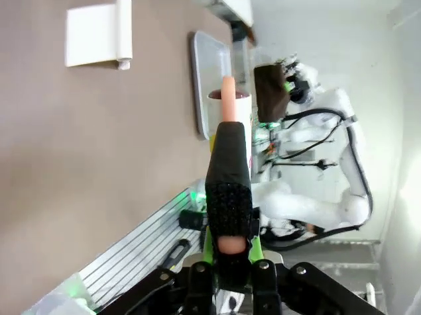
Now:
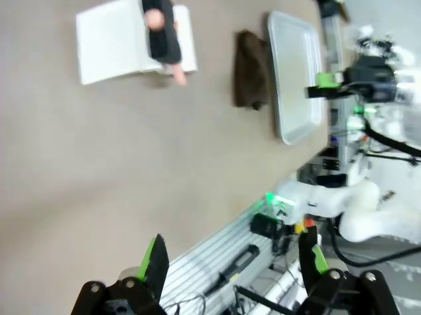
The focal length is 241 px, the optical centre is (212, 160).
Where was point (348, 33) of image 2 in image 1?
[255, 54]
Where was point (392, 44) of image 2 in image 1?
[296, 62]
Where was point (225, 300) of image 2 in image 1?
hidden
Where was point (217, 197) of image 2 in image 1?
[157, 178]
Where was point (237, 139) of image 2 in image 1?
[169, 131]
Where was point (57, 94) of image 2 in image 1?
[47, 71]
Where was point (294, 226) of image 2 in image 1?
hidden
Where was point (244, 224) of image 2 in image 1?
[173, 219]
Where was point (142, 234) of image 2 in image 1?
[102, 204]
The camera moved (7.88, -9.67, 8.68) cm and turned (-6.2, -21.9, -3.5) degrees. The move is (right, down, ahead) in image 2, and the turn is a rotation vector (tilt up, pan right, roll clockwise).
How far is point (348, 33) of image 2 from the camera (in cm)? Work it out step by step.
Match in image 1: (255, 54)
Lens distortion: too large to triangulate
Estimated depth ~ 153.7 cm
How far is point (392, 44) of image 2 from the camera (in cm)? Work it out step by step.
Match in image 1: (296, 62)
Lens distortion: too large to triangulate
Estimated depth ~ 126.1 cm
